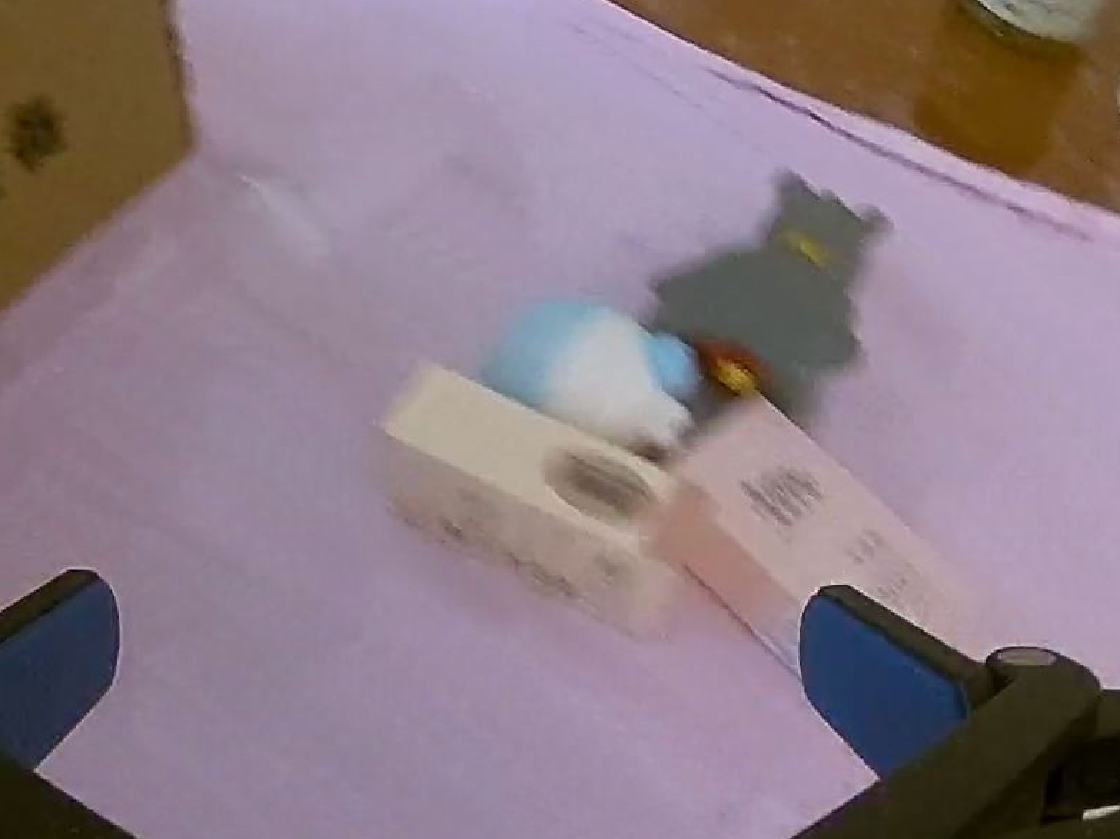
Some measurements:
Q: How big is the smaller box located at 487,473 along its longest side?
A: 7.0cm
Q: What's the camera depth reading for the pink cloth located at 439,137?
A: 37.6cm
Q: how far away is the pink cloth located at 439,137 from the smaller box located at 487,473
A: 16.7cm
